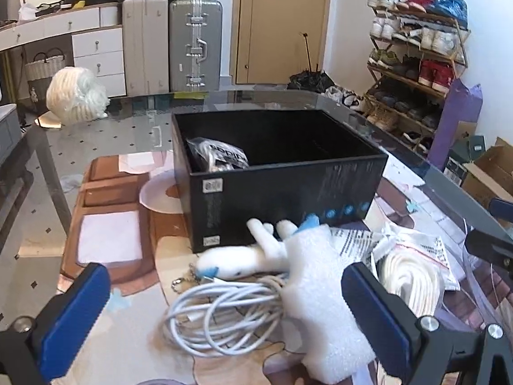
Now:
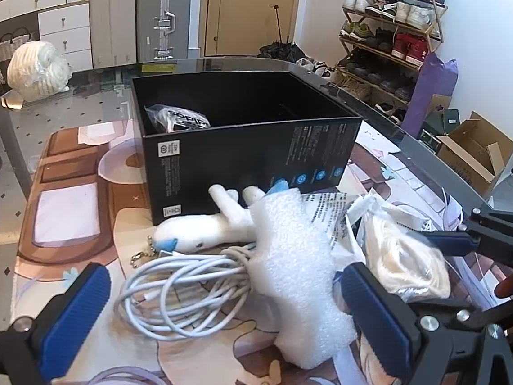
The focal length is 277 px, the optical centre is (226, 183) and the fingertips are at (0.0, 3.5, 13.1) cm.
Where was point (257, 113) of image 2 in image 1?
[290, 150]
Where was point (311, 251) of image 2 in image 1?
[337, 280]
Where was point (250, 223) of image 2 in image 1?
[285, 255]
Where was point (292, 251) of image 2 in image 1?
[321, 279]
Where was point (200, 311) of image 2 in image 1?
[235, 333]
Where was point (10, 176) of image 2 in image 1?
[42, 193]
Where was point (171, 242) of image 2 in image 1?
[212, 270]
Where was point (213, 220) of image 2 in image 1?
[251, 252]
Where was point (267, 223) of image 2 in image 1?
[300, 254]
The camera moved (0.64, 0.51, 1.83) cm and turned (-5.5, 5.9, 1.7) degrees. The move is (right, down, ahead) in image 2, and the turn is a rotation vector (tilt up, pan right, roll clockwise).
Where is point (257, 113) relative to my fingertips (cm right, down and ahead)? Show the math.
In image 1: (290, 150)
Lens distortion: small
Corrected for the turn = (290, 150) rotated by (5.5, -5.9, -1.7) degrees = (260, 122)
Disparity in y = 122 - 113 = 9 px, too small to triangulate
Estimated depth ≈ 30.7 cm
Right of the camera ≈ 3.5 cm
Down from the camera ≈ -8.0 cm
Offset = (right, down, depth) - fingertips = (3.5, -8.0, 30.7) - (0.0, 3.5, 13.1) = (3.5, -11.5, 17.6) cm
Between the fingers? no
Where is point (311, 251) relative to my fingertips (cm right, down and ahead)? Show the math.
In image 1: (337, 280)
Lens distortion: too large to triangulate
Estimated depth ≈ 12.8 cm
Right of the camera ≈ 4.1 cm
Down from the camera ≈ 3.3 cm
Offset = (right, down, depth) - fingertips = (4.1, 3.3, 12.8) - (0.0, 3.5, 13.1) = (4.1, -0.2, -0.3) cm
Between the fingers? maybe
